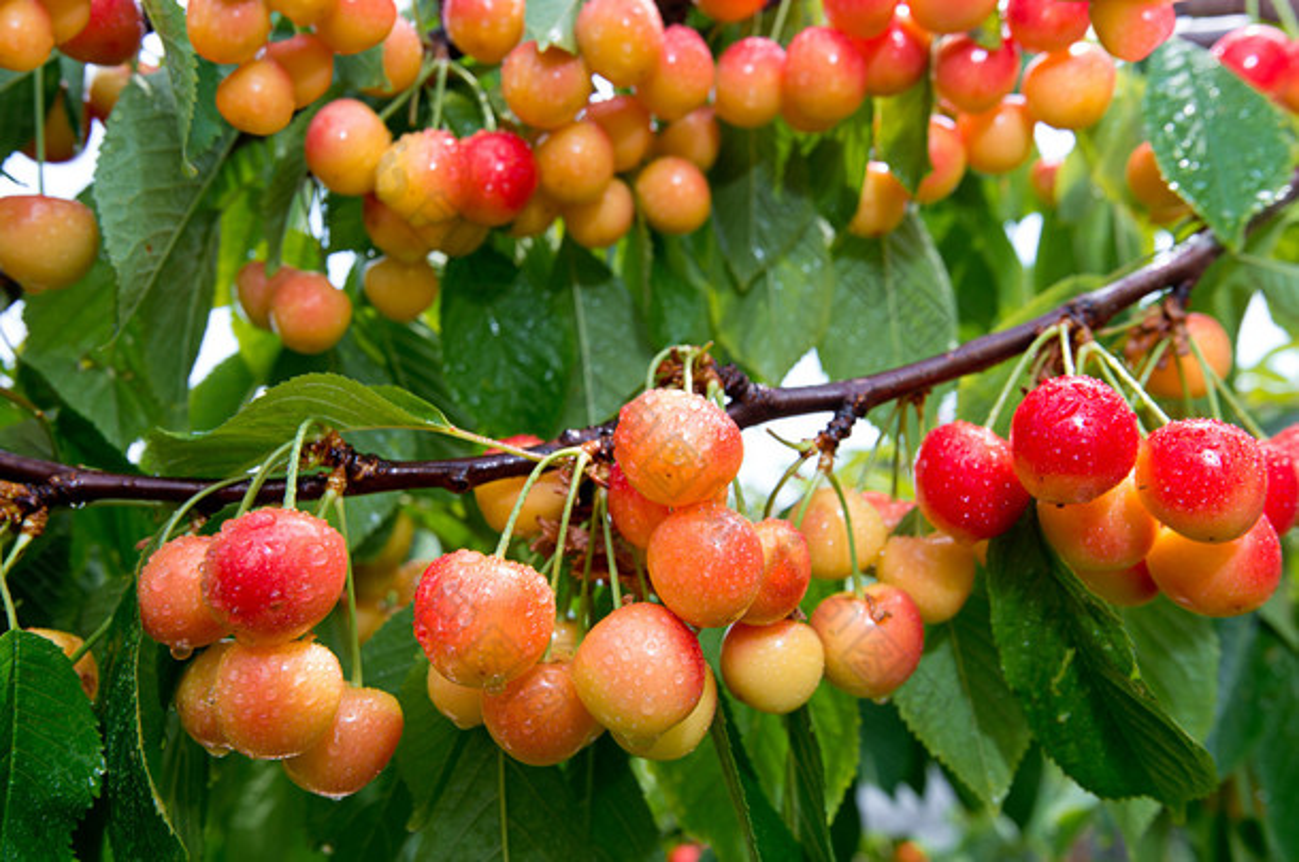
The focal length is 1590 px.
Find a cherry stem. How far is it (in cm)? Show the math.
Location: (39, 126)
Opposite edges: (41, 64), (41, 192)
Span in pixels = 192 - 64 = 128 px
Actual span ~ 2.6 cm
Depth = focal length * actual span / span in pixels = 1590 * 2.6 / 128 = 32.3 cm
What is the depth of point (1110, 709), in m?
0.286
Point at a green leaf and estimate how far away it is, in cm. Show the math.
Location: (286, 422)
Opposite edges: (143, 458), (435, 407)
Span in pixels = sqrt((435 - 143)**2 + (458 - 407)**2) = 296 px
Actual span ~ 4.9 cm
Depth = focal length * actual span / span in pixels = 1590 * 4.9 / 296 = 26.3 cm
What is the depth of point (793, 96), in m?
0.337
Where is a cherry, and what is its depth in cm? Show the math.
Location: (273, 573)
Opposite edges: (207, 603), (346, 543)
Span in pixels = sqrt((346 - 207)**2 + (603 - 543)**2) = 151 px
Actual span ~ 2.2 cm
Depth = focal length * actual span / span in pixels = 1590 * 2.2 / 151 = 23.2 cm
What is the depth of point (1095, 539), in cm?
27.1
